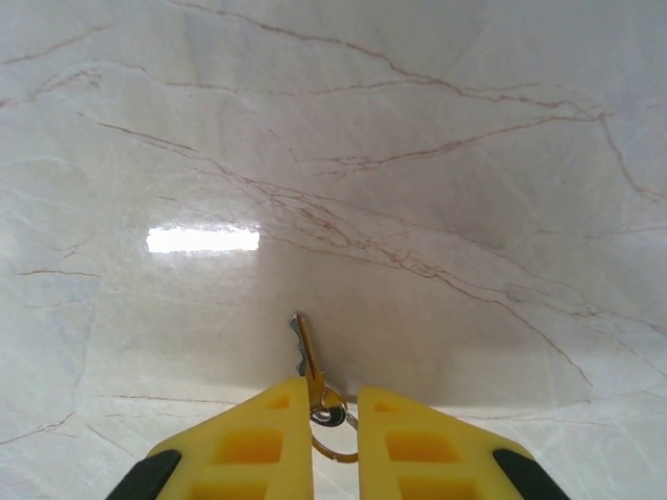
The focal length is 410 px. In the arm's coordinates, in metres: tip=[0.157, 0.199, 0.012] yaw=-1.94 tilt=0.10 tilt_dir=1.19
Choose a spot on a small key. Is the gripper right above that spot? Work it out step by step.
Small key: pixel (304, 349)
Spot straight below the gripper: (336, 398)
Gap right in the image ~ -0.007 m
Gap up in the image ~ 0.013 m
Image right, in the arm's axes = (cos(yaw), sin(yaw)) = (cos(-1.94), sin(-1.94)) = (-0.361, -0.933)
Image up, in the arm's axes = (-sin(yaw), cos(yaw)) = (0.933, -0.361)
Move = gap right * image right + gap up * image up = -0.007 * (-0.361, -0.933) + 0.013 * (0.933, -0.361) = (0.015, 0.002) m
Goal = tip + move = (0.157, 0.199) + (0.015, 0.002) = (0.172, 0.201) m
Length of the move = sqrt(0.015**2 + 0.002**2) = 0.015 m
Lined up (within 0.02 m)? 0.015 < 0.02, so yes
